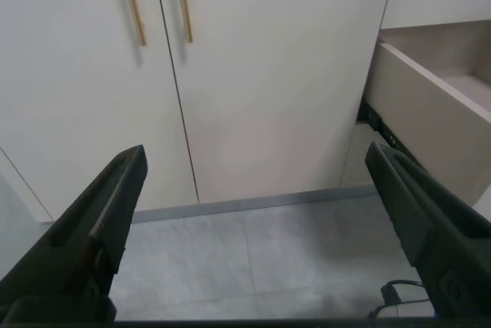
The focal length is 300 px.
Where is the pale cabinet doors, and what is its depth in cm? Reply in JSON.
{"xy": [264, 91], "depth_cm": 63.8}
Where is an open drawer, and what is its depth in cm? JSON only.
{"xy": [438, 108], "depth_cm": 48.1}
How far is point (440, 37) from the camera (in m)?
0.71
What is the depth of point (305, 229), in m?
0.92
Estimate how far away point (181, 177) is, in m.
0.77
